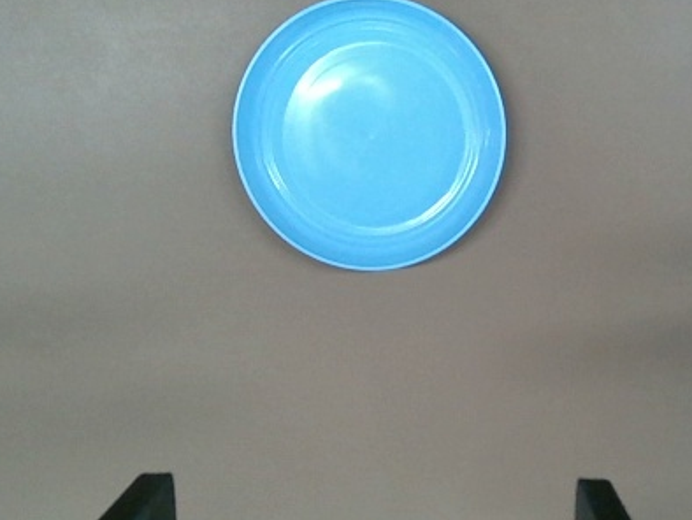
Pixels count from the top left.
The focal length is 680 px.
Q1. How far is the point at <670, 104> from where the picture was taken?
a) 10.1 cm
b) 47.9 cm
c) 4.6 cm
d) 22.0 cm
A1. b)

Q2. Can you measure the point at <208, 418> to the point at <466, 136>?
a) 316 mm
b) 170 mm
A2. a)

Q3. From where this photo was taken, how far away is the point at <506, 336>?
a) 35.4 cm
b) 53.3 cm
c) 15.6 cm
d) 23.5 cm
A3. b)

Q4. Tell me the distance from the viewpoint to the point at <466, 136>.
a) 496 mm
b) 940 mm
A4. a)

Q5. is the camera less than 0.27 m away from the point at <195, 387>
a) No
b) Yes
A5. a)

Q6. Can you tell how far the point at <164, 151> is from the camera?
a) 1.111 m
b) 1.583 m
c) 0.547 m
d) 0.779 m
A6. c)

